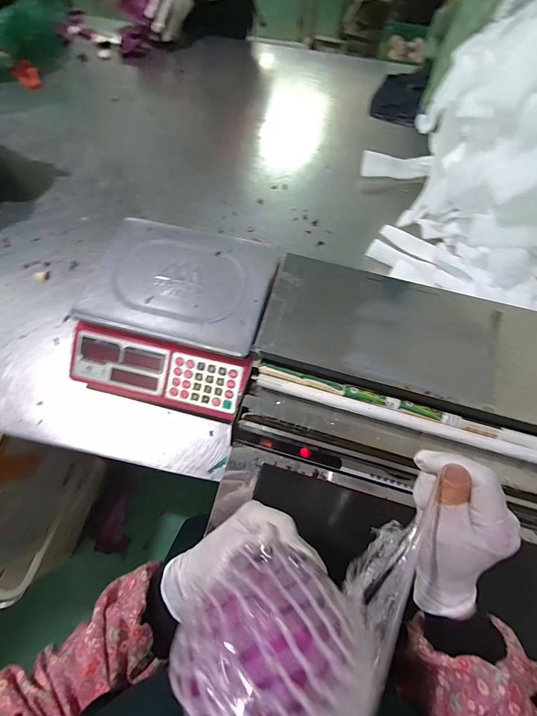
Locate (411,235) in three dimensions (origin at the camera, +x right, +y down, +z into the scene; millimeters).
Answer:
(308, -264, 703)

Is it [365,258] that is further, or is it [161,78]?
[161,78]

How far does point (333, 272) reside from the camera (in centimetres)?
48.6

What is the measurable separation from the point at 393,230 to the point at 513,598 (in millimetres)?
649

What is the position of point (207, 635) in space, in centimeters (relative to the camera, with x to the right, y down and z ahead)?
(-3.2, 14.4, 16.9)

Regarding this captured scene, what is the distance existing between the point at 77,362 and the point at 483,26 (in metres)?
0.898

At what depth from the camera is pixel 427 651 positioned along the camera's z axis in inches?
10.44

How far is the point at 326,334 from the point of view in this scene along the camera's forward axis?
45.3 cm

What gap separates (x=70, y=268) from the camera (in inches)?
26.61

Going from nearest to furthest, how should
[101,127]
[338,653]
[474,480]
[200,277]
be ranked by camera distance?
1. [338,653]
2. [474,480]
3. [200,277]
4. [101,127]

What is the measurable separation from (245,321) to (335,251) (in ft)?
1.042

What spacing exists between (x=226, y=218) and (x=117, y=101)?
52.2 cm

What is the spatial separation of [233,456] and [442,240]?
24.87 inches

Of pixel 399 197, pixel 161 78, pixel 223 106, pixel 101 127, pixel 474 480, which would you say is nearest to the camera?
pixel 474 480

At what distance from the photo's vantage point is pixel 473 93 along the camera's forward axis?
50.9 centimetres

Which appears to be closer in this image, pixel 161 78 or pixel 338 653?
pixel 338 653

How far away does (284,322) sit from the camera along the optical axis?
45.7 centimetres

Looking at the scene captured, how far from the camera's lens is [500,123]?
20.30 inches

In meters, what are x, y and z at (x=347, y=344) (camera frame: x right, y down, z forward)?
(0.108, -0.018, 0.446)

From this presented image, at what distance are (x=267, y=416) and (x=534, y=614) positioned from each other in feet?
1.303

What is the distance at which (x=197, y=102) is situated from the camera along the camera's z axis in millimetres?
1107

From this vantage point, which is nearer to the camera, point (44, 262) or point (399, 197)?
point (44, 262)

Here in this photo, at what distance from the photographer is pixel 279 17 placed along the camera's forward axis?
1727 mm
